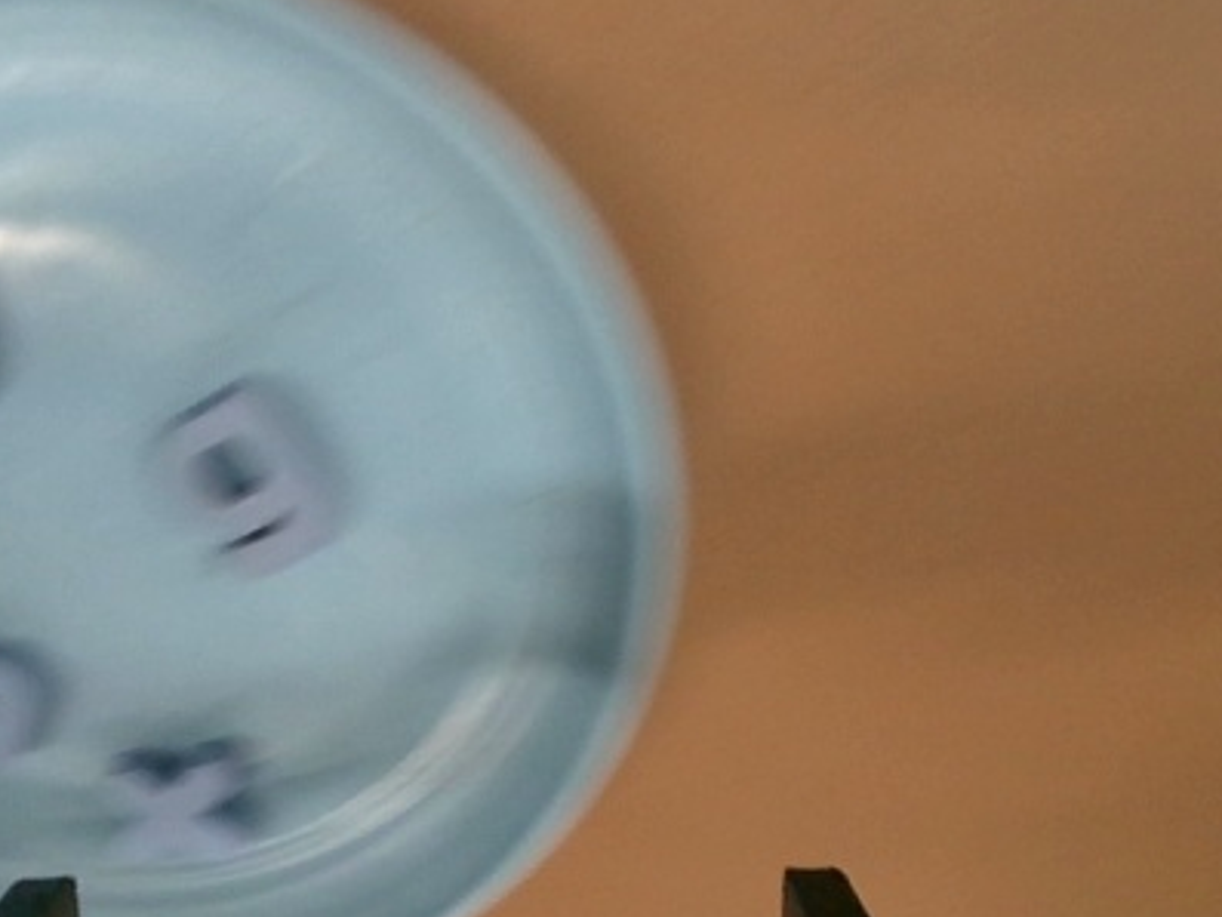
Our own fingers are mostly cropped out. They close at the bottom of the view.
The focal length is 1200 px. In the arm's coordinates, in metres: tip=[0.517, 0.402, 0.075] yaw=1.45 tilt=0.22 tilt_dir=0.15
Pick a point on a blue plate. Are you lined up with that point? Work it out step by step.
Blue plate: pixel (235, 592)
Where the gripper would land: (430, 648)
Offset right in the picture ≈ -0.037 m
Offset up in the picture ≈ 0.013 m
Picture right, in the arm's axes = (cos(yaw), sin(yaw)) = (cos(1.45), sin(1.45)) = (0.121, 0.993)
Picture up, in the arm's axes = (-sin(yaw), cos(yaw)) = (-0.993, 0.121)
Move = offset right × picture right + offset up × picture up = -0.037 × (0.121, 0.993) + 0.013 × (-0.993, 0.121) = (-0.017, -0.035) m
Goal = tip + move = (0.517, 0.402) + (-0.017, -0.035) = (0.500, 0.367) m
Length of the move = √((-0.017)² + (-0.035)²) = 0.039 m
Lined up (within 0.02 m)? 0.039 ≥ 0.02, so no
